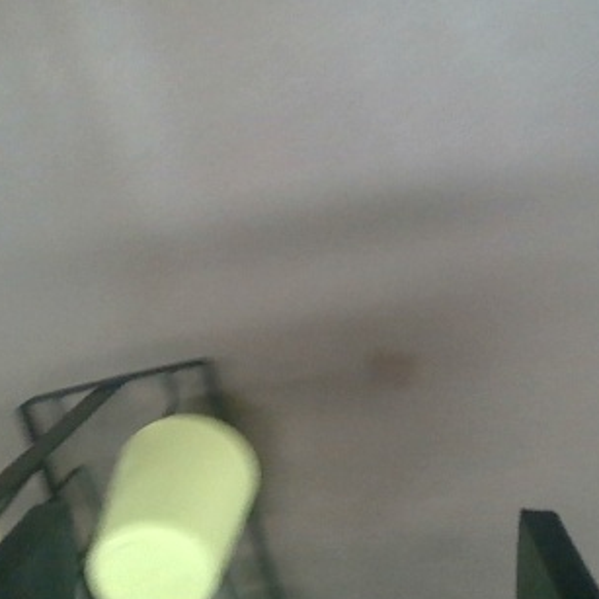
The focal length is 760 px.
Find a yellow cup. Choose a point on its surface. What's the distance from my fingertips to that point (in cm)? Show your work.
Where the fingertips would meet: pixel (302, 525), depth ≈ 16.4 cm
Yellow cup: pixel (172, 523), depth ≈ 32.7 cm
Forward = object depth − fingertip depth = 32.7 − 16.4 = 16.3 cm
Right of the fingertips ≈ -6.7 cm
Down from the fingertips ≈ 5.9 cm
Total distance = √(forward² + right² + down²) = √(16.3² + (-6.7)² + 5.9²) = 18.6 cm
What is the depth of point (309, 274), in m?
0.47
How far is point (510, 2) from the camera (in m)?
0.43
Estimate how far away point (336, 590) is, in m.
0.51
